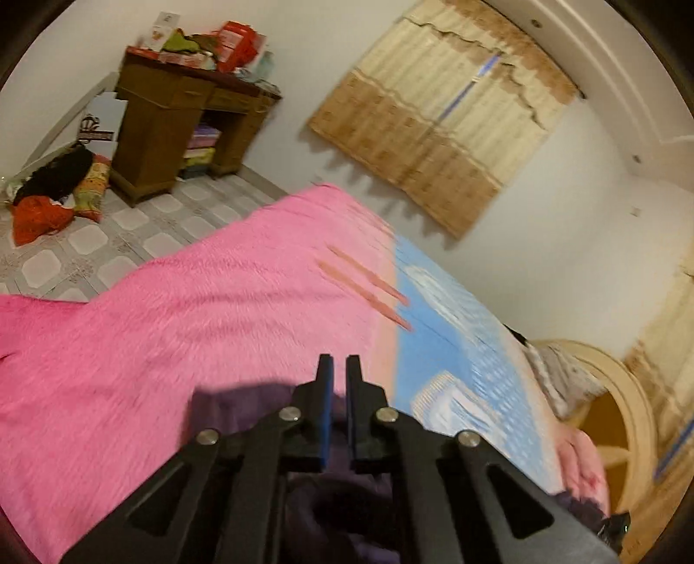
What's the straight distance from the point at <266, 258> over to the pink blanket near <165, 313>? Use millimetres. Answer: 202 mm
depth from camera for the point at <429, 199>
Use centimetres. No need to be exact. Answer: 171 cm
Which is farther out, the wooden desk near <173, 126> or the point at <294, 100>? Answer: the point at <294, 100>
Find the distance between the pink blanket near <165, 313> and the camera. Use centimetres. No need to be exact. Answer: 24 cm
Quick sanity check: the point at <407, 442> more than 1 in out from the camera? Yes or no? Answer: yes
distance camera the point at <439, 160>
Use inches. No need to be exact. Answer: 61 in
